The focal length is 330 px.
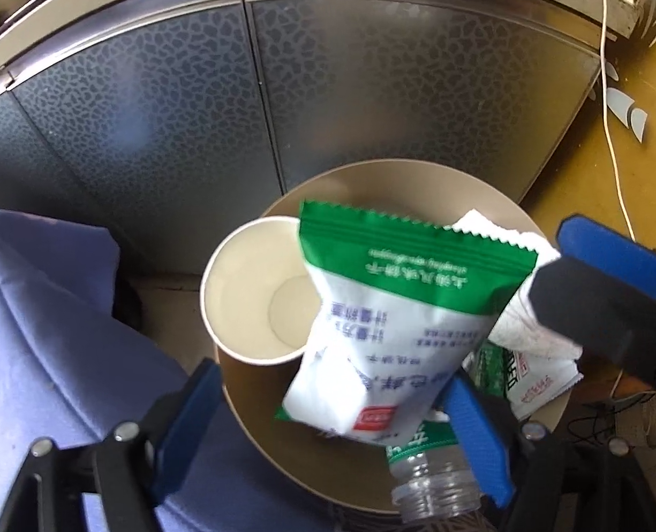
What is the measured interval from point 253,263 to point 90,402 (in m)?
0.11

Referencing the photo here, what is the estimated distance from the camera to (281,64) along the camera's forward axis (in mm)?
291

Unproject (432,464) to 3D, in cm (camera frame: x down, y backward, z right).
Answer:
(8.1, -11.1, 4.3)

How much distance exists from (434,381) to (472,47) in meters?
0.31

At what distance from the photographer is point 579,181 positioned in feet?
1.07

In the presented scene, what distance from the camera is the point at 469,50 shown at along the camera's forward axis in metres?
0.25

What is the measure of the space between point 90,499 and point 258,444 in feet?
0.29

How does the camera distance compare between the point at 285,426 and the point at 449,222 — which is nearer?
the point at 285,426

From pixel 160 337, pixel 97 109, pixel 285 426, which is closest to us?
pixel 285 426

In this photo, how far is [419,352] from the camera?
0.09 meters

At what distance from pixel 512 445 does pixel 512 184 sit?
0.44 meters

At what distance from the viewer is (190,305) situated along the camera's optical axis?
2.762 feet

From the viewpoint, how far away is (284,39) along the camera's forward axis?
0.26m

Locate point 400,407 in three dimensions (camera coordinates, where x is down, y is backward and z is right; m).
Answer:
(0.047, -0.102, 0.025)

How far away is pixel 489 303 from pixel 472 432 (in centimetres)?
4.0

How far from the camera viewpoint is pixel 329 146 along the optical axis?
0.40 meters

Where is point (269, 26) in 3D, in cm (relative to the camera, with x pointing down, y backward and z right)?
(-23.0, -25.0, -5.5)

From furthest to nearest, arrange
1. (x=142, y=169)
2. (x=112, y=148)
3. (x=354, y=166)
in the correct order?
(x=142, y=169), (x=112, y=148), (x=354, y=166)

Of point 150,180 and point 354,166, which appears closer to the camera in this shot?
point 354,166

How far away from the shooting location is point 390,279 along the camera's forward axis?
0.08m

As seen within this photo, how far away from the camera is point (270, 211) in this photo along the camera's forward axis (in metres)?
0.20

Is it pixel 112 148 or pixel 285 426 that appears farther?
pixel 112 148

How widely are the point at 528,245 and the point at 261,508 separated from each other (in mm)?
193
